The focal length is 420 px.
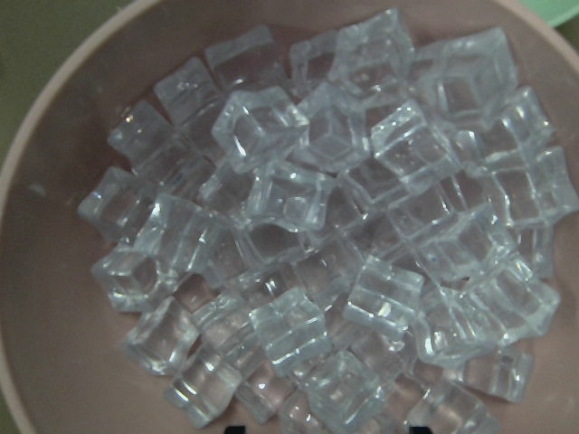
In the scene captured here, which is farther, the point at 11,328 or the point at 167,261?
the point at 167,261

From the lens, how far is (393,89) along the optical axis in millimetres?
143

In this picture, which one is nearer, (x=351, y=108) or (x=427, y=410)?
(x=351, y=108)

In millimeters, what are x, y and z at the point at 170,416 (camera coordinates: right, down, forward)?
(-49, 81, 169)

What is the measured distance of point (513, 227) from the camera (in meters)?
0.155

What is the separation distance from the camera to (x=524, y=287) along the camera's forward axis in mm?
154

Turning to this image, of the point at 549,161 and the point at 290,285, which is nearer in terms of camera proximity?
the point at 549,161

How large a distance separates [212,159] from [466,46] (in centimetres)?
9.4

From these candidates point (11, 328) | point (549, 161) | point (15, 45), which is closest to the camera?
point (11, 328)

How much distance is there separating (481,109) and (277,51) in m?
0.071

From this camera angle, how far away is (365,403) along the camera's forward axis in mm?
172

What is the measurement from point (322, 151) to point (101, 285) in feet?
0.319

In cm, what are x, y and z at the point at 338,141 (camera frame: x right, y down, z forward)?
(1.7, -2.6, 14.8)

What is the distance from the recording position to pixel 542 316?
0.154 m

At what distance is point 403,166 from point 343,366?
8.5 centimetres

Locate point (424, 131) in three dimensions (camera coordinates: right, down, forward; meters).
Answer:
(0.046, -0.029, 0.144)

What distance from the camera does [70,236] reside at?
14.3 centimetres

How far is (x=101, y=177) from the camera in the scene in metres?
0.150

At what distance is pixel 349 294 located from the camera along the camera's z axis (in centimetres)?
17.0

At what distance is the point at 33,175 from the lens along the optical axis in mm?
122

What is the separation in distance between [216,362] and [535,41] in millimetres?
162

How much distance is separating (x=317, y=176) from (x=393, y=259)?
46 millimetres

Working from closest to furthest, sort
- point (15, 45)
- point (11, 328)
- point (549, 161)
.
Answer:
point (11, 328) < point (549, 161) < point (15, 45)
